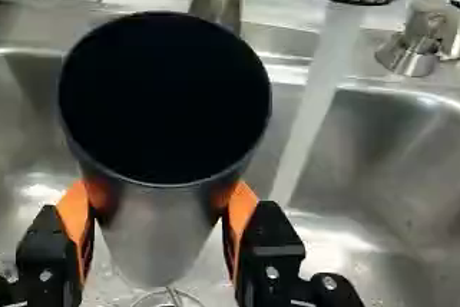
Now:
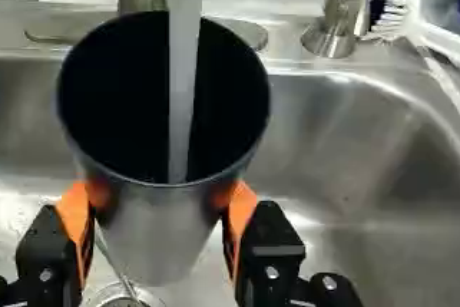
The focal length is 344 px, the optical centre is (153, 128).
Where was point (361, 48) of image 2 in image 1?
[441, 67]
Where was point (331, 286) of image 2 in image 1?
on the gripper
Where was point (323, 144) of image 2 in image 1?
[390, 164]
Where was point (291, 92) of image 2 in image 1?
[357, 108]
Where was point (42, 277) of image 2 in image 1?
on the gripper
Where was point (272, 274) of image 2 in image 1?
on the gripper
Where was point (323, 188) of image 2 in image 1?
[384, 210]
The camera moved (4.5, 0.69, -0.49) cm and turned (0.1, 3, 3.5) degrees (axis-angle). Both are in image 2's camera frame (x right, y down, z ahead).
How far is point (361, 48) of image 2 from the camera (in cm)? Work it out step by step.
Same point in image 1: (441, 67)
Lens distortion: small
With the camera's turn undone = (441, 67) rotated by (-0.1, -3, -3.5) degrees = (408, 54)
Disparity in x = 408 - 361 = 47 px
Pixels from centre = 408 - 153 = 255 px
Depth = (focal length * move right - pixels from centre * move ahead) / disparity = (344 * 4.5 - 255 * (-0.49)) / 47 = (1548 - (-124.95)) / 47 = 1672.95 / 47 = 35.6 cm
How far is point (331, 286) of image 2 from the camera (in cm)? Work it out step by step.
Same point in image 1: it moves with the camera, so can't triangulate
Depth by eye: about 11.9 cm
